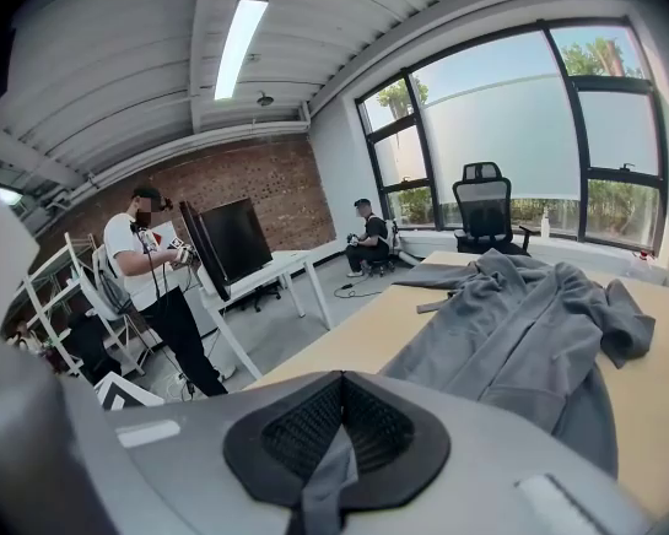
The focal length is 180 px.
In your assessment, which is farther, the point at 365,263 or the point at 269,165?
the point at 269,165

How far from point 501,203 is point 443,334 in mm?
1631

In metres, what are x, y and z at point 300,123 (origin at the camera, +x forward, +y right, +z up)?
(2.592, -0.575, 2.330)

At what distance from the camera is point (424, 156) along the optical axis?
196.2 centimetres

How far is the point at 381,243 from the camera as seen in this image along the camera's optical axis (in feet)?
7.254

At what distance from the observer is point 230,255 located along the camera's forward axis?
3.617ft

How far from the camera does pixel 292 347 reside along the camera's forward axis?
60.55 inches

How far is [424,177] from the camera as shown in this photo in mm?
2146

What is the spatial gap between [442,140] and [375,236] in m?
1.431

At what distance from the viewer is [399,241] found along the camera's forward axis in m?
2.177

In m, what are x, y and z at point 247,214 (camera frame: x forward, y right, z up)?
(1.159, -0.577, 0.358)

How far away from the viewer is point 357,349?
35.1 cm

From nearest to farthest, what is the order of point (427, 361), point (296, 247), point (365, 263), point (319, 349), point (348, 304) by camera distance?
point (427, 361), point (319, 349), point (348, 304), point (365, 263), point (296, 247)

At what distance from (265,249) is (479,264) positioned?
1.217 metres

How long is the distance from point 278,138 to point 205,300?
302.6 cm

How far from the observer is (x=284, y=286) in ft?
9.481

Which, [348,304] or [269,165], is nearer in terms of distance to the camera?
[348,304]

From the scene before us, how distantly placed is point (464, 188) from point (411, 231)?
1.240m

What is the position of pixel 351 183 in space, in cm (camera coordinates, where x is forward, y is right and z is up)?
(283.0, 26.3, 134.7)

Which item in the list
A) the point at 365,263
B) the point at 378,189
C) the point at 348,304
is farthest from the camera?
the point at 378,189

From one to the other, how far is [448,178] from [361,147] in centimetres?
132.9

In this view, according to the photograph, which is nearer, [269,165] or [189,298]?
[189,298]

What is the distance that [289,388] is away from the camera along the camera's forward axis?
80mm
